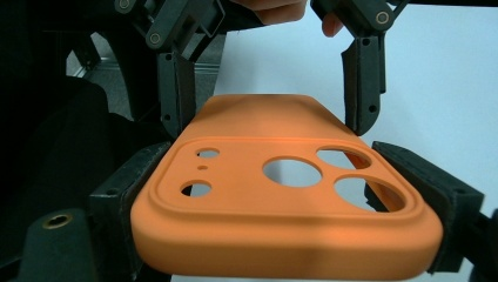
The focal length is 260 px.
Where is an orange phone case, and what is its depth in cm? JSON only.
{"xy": [262, 228], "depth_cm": 5.5}
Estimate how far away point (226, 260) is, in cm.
5.5
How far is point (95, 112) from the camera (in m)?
0.283
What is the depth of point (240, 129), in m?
0.100
